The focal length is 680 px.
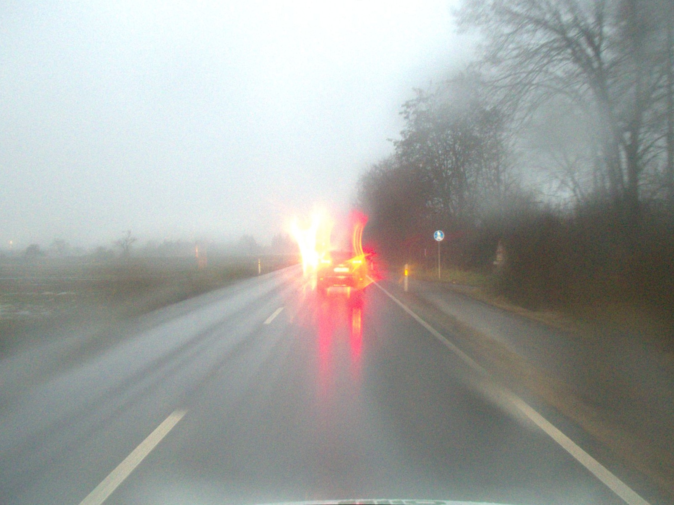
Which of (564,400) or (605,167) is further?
(605,167)

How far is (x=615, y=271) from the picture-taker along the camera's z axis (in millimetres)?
16439

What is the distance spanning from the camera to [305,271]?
2339 cm

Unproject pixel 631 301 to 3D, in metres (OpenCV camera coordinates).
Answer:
(6.50, 1.03, 14.85)

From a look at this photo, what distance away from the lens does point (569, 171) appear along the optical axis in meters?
24.7

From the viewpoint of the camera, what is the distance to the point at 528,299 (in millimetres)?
24698

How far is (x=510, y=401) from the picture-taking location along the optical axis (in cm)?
730

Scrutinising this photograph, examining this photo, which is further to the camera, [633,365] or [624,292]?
[624,292]

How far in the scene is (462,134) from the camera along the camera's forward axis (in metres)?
44.3

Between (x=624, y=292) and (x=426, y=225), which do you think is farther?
(x=426, y=225)

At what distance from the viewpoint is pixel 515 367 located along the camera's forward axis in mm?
9519

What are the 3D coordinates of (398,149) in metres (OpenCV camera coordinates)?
(4.39, -7.04, 48.54)

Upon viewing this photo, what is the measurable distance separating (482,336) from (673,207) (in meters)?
4.58

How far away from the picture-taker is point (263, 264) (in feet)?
167

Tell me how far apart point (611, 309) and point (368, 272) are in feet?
29.5

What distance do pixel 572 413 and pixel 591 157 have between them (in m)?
17.7

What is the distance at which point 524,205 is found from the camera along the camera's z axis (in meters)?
24.5

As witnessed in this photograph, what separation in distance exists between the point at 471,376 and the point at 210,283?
35572 millimetres

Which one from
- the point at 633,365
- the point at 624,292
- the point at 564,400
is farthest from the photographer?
the point at 624,292

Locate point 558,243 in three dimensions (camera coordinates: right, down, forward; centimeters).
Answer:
(742, -29, 2257)

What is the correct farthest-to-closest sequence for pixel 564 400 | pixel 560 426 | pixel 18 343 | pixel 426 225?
1. pixel 426 225
2. pixel 18 343
3. pixel 564 400
4. pixel 560 426

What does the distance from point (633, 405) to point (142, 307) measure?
16349 mm

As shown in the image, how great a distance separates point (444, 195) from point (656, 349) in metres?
29.1
